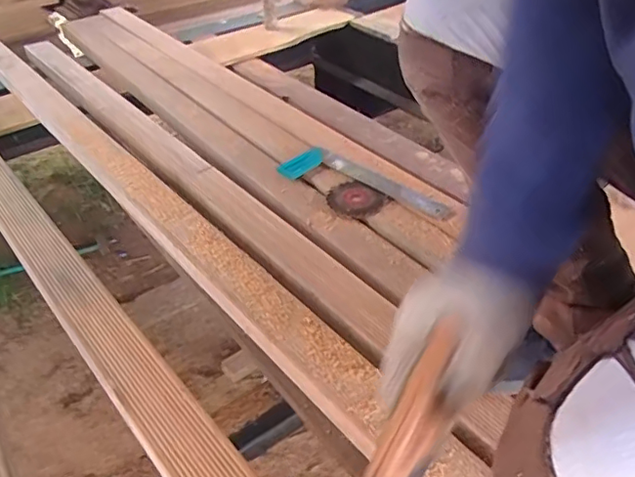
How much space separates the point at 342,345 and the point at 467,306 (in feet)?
1.04

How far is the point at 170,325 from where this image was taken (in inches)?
81.71

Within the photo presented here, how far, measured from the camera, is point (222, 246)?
2.794 ft

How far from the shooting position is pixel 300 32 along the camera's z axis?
175.9 cm

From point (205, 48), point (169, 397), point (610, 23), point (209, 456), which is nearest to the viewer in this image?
point (610, 23)

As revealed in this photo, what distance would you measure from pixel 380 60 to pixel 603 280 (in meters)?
1.57

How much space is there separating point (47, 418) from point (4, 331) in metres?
0.51

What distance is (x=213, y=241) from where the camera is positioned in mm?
859

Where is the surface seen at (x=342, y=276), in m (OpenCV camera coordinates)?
(0.036, 0.054, 0.804)

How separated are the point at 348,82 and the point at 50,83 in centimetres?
95.2

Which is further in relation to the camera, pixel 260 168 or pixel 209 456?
pixel 260 168

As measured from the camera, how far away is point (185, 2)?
7.527 ft

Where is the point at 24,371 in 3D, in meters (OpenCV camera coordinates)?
(-0.989, 0.451, 1.892)

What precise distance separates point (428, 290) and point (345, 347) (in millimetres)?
295

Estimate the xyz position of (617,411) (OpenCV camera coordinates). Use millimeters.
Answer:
(151, 87, 281)

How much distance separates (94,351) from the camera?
2.300 ft

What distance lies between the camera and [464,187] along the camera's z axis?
1.06 metres

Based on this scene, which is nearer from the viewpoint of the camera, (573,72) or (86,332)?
(573,72)

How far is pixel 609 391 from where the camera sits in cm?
29.3

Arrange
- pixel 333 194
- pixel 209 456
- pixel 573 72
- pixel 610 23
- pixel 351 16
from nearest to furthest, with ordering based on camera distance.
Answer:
pixel 610 23 < pixel 573 72 < pixel 209 456 < pixel 333 194 < pixel 351 16

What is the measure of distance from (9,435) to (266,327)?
1413 mm

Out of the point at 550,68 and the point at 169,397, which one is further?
the point at 169,397

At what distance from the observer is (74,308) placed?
2.493 feet
